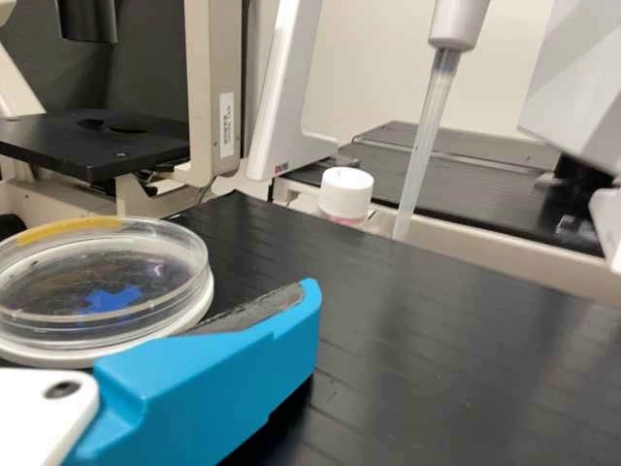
| camera-to-surface at <392, 315> distance | 219 millimeters. |
| measured distance the surface at <337, 363> to the surface at <461, 394> | 50 millimeters. |
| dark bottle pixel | No dark bottle in view. |
| point-to-point distance the surface at <231, 193>–the white-capped bottle at pixel <346, 194> | 100 millimeters. |
